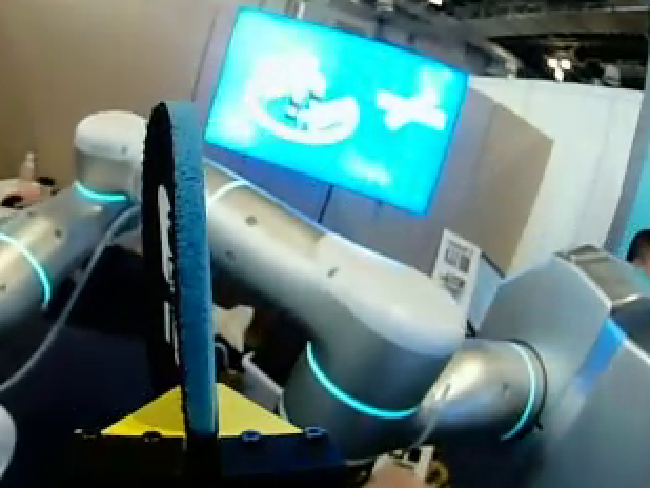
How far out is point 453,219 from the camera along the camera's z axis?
250.2 centimetres

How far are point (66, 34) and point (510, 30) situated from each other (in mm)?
7679

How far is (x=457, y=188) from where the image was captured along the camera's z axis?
2.449 metres

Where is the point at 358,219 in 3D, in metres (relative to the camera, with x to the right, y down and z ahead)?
(0.170, -0.118, 2.221)

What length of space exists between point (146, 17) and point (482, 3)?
7.606 metres

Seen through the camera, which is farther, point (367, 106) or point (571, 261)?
point (367, 106)

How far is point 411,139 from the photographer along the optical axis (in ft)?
5.996

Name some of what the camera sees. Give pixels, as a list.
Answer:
- insole (188, 249)

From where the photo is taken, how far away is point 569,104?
2839 mm

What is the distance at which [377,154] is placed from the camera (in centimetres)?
186.4

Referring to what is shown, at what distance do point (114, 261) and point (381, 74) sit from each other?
129.8cm

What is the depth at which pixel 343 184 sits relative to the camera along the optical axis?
192.2 centimetres

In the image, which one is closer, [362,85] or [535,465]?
[535,465]

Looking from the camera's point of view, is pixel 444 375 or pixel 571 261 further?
pixel 571 261

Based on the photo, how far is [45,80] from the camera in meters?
1.870

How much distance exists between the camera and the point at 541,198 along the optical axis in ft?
9.497

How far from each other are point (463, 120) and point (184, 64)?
151.7 cm

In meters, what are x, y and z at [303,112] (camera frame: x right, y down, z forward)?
(-0.076, -0.556, 1.843)
